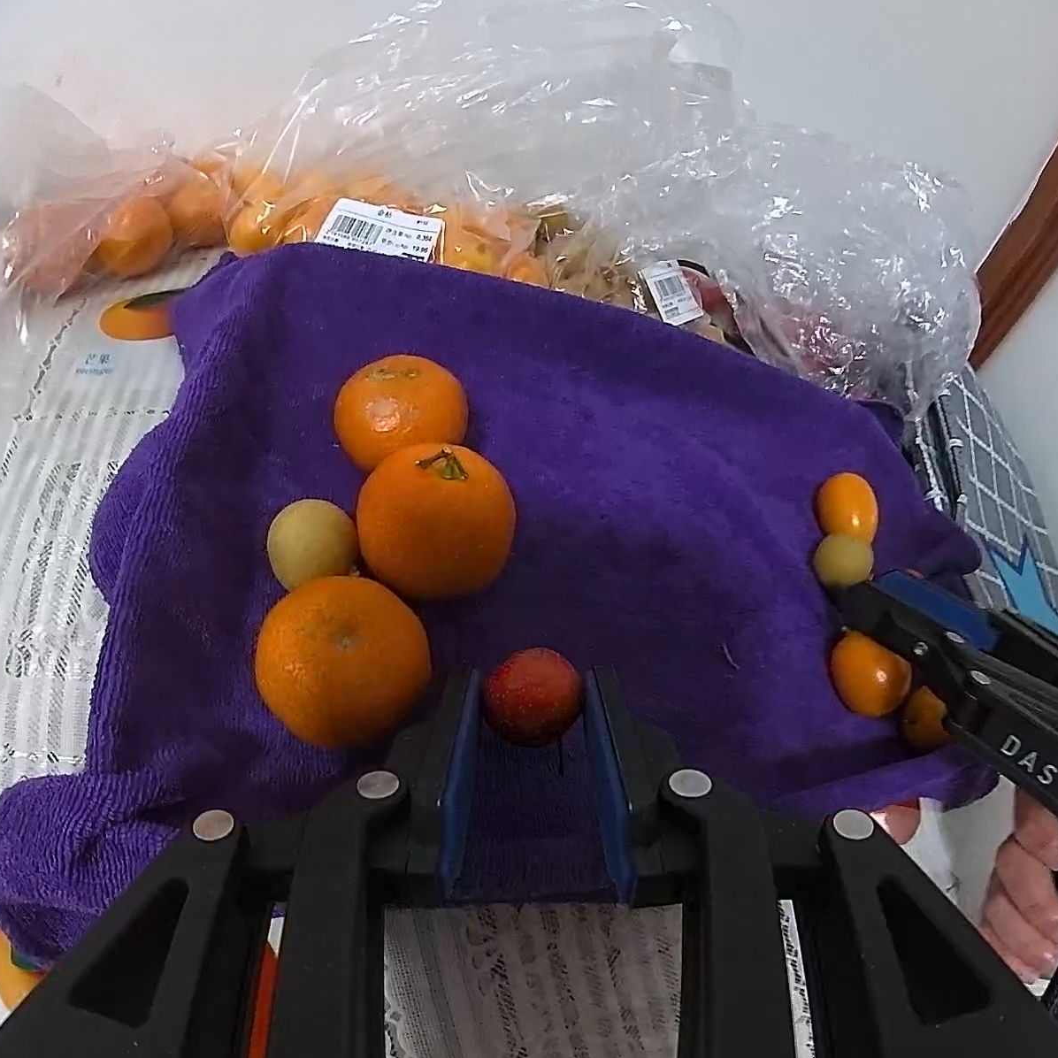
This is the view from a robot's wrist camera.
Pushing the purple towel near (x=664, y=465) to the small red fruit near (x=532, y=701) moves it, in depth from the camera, closer
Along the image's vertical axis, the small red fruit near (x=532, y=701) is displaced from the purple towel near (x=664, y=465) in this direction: down.
